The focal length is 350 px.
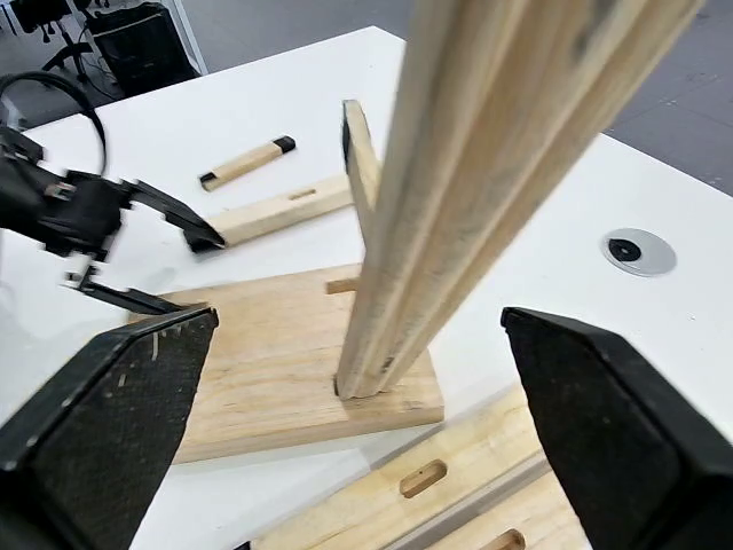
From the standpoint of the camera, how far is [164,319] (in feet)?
0.273

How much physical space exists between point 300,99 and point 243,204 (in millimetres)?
245

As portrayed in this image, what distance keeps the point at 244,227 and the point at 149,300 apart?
116 mm

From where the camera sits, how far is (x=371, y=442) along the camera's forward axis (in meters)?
0.234

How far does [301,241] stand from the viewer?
355 millimetres

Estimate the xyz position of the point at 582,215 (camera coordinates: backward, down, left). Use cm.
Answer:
(-33.6, -7.8, -21.2)

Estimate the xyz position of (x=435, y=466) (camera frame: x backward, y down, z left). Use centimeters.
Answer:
(-21.6, 10.5, -4.6)

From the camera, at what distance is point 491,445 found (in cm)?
21.6

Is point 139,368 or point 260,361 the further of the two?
point 260,361

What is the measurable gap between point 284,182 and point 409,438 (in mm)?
321

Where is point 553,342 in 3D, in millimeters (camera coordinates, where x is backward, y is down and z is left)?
(-76, 10, -42)

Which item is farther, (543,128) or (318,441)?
(318,441)

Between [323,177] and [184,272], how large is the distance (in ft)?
0.619

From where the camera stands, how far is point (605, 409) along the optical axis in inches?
2.36

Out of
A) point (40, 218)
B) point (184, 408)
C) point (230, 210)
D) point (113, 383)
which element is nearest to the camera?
point (113, 383)

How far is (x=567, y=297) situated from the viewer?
0.940 feet

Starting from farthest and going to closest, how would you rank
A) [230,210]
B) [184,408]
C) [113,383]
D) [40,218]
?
[230,210] > [40,218] > [184,408] > [113,383]

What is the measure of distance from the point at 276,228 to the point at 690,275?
14.67 inches

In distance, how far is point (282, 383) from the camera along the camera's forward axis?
9.94 inches

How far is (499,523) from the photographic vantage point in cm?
19.6

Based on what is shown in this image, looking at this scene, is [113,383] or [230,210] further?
[230,210]

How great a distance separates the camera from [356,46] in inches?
24.89

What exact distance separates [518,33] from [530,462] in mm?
228
